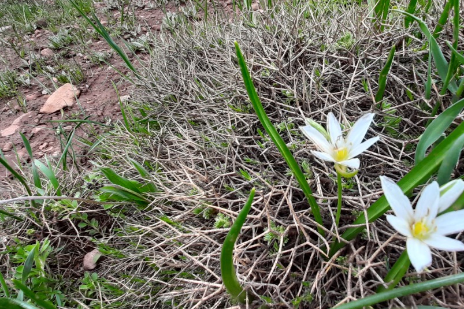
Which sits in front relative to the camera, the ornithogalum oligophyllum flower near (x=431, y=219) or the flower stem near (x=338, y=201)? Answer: The ornithogalum oligophyllum flower.
